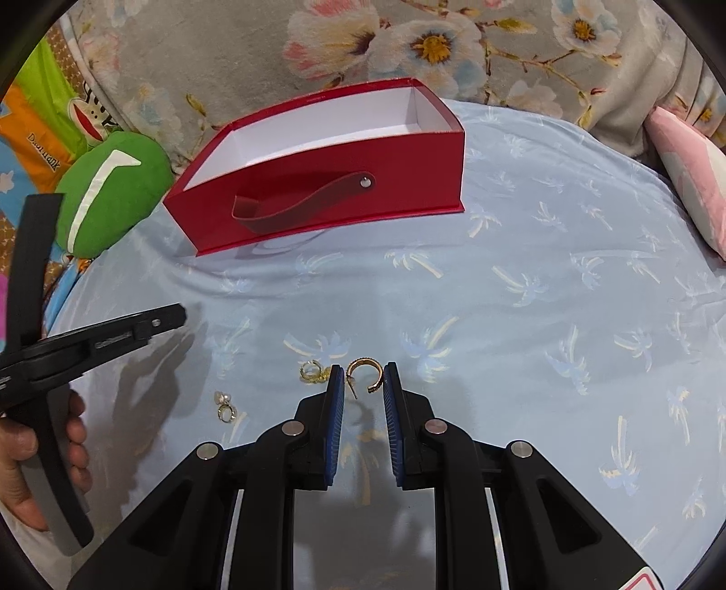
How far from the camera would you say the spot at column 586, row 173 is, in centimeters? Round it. 31 cm
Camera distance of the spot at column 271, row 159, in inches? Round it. 9 in
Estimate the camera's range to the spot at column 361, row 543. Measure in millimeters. 114 mm
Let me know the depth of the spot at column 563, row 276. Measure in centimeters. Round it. 21 cm
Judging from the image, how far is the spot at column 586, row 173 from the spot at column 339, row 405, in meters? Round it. 0.48 m
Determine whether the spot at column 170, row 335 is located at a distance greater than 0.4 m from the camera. No
